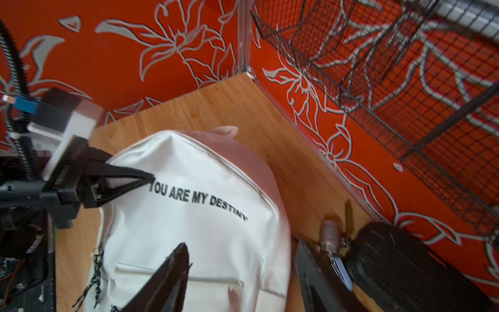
Someone directly behind the camera, looking where it looks, wants to face the black hard case at pixel x=405, y=264. Should they turn right or left?

Right

If you covered the right half of this photo with your hand, would most of the small pinkish bottle at pixel x=330, y=234 still be visible?

No

